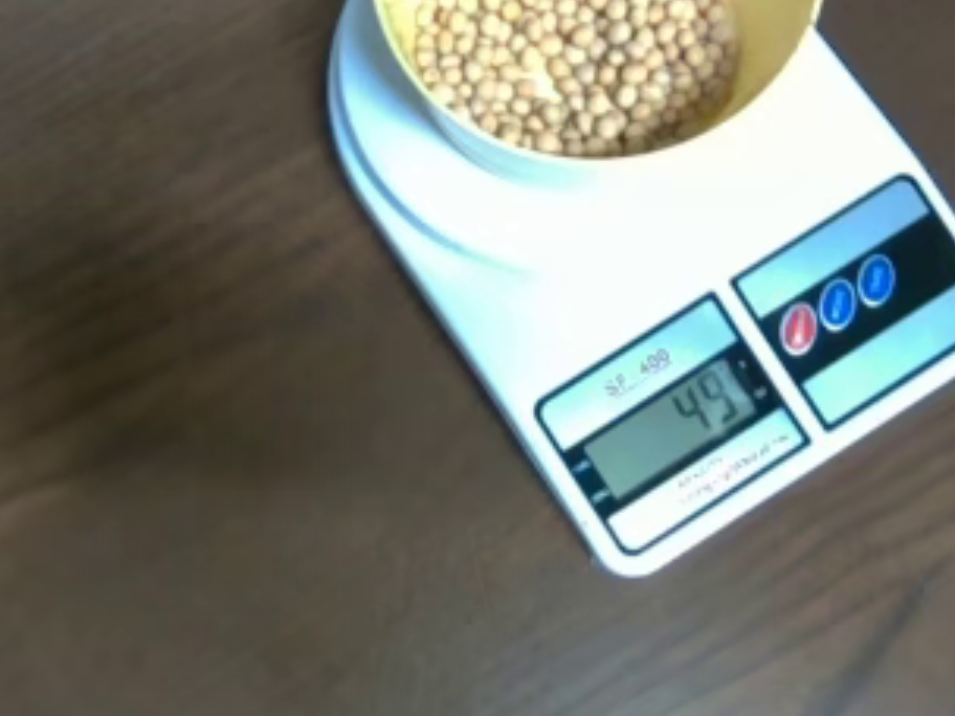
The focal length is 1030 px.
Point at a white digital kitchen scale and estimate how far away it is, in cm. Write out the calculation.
Pixel: (702, 318)
Endpoints: (440, 320), (836, 60)
Span in the image = sqrt((836 - 440)^2 + (320 - 60)^2) = 474 px
Real span ≈ 15.2 cm
Depth = focal length * real span / span in the image = 1030 * 15.2 / 474 = 33.0 cm
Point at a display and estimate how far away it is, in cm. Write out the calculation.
Pixel: (702, 409)
Endpoints: (602, 474), (741, 383)
Span in the image = sqrt((741 - 602)^2 + (474 - 383)^2) = 166 px
Real span ≈ 5.2 cm
Depth = focal length * real span / span in the image = 1030 * 5.2 / 166 = 32.3 cm
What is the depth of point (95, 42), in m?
0.363
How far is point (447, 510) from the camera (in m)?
0.327
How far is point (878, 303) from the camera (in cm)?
31.4
